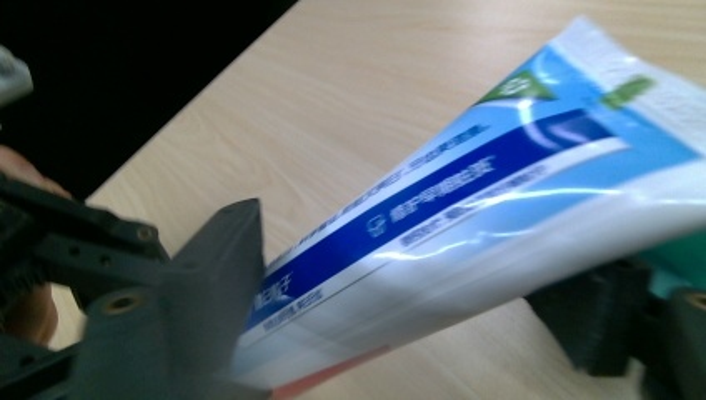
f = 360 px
> Can you tell if the tube at (x=467, y=200) is more than 10 cm away from the camera? Answer yes or no.
no
> Can you tell if the surface at (x=105, y=370) is more than 2.2 cm away from the camera? Answer yes or no.
yes
> Can you tell if the surface at (x=472, y=355) is more than 50 cm away from the camera? Answer yes or no.
no
